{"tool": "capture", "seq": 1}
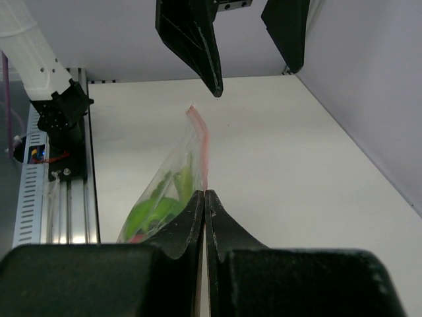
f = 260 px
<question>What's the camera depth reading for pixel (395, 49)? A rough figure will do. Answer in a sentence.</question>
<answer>Along the camera's viewing axis, pixel (395, 49) is 64 cm out.</answer>
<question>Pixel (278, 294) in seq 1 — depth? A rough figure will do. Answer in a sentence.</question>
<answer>Pixel (278, 294) in seq 1 sits 3 cm from the camera.</answer>
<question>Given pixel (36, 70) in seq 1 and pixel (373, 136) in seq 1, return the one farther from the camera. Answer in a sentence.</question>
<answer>Between pixel (36, 70) in seq 1 and pixel (373, 136) in seq 1, the one lying at greater depth is pixel (373, 136) in seq 1.</answer>
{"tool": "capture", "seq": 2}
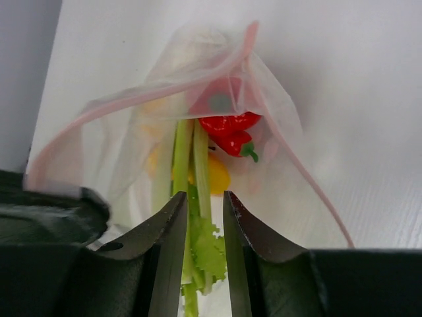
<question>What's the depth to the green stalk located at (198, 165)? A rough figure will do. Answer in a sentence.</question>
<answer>Along the camera's viewing axis, the green stalk located at (198, 165) is 26 cm out.</answer>
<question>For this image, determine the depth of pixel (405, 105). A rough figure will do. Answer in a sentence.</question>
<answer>Pixel (405, 105) has a depth from the camera of 24 cm.</answer>
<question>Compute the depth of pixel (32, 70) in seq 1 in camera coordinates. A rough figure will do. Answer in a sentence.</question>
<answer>Pixel (32, 70) in seq 1 has a depth from the camera of 41 cm.</answer>
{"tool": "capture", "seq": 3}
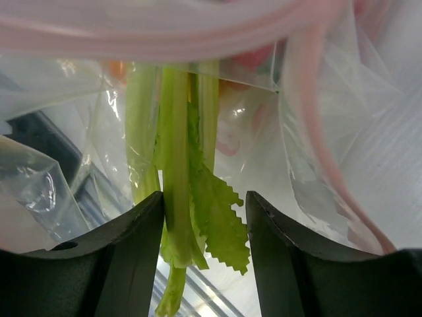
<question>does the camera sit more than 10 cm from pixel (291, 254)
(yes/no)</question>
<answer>no</answer>
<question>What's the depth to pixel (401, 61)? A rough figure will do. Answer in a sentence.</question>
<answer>The estimated depth of pixel (401, 61) from the camera is 14 cm.</answer>
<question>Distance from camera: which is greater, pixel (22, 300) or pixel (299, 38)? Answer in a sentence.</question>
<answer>Between pixel (22, 300) and pixel (299, 38), the one lying at greater depth is pixel (299, 38).</answer>
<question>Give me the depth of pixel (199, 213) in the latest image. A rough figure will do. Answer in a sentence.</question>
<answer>The camera's distance to pixel (199, 213) in the latest image comes out to 14 cm.</answer>
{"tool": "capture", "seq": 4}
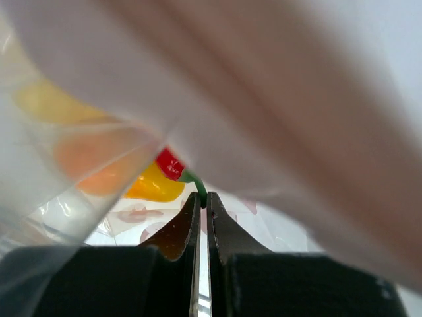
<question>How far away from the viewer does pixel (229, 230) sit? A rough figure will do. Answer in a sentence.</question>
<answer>Pixel (229, 230) appears at a camera distance of 10 cm.</answer>
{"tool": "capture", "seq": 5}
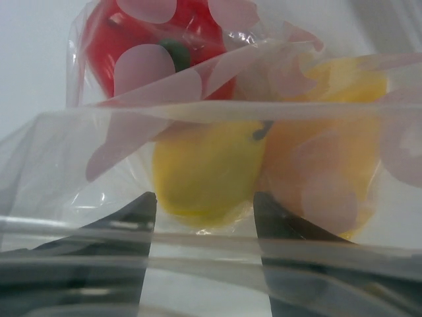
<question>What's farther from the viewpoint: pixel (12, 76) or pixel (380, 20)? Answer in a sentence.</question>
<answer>Seen from the camera, of pixel (12, 76) and pixel (380, 20) the further one is pixel (12, 76).</answer>
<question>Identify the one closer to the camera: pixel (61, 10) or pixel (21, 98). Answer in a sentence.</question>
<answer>Between pixel (61, 10) and pixel (21, 98), the one more in the foreground is pixel (61, 10).</answer>
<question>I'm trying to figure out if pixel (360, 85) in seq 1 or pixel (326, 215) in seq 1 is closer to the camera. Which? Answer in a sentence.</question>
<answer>Between pixel (326, 215) in seq 1 and pixel (360, 85) in seq 1, the nearer to the camera turns out to be pixel (326, 215) in seq 1.</answer>
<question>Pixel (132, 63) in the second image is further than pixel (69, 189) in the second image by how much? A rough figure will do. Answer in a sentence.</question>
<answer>Seen from the camera, pixel (132, 63) in the second image lies further off than pixel (69, 189) in the second image by about 34 cm.</answer>
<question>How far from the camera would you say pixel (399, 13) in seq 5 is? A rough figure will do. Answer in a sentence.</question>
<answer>Pixel (399, 13) in seq 5 sits 14 cm from the camera.</answer>
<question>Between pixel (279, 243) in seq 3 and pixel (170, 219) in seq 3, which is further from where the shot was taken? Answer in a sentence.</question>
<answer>Of pixel (170, 219) in seq 3 and pixel (279, 243) in seq 3, the camera is farther from pixel (170, 219) in seq 3.</answer>
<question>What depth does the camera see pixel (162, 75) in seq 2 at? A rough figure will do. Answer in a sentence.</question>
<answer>The estimated depth of pixel (162, 75) in seq 2 from the camera is 39 cm.</answer>
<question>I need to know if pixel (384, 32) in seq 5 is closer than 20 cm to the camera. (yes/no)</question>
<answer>yes</answer>
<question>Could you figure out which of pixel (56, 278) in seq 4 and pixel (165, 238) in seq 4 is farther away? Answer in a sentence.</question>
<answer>Of pixel (56, 278) in seq 4 and pixel (165, 238) in seq 4, the one with the larger depth is pixel (165, 238) in seq 4.</answer>
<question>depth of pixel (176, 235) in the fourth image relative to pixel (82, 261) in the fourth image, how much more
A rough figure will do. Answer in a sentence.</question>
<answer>From the viewpoint, pixel (176, 235) in the fourth image is farther than pixel (82, 261) in the fourth image by approximately 5 cm.</answer>
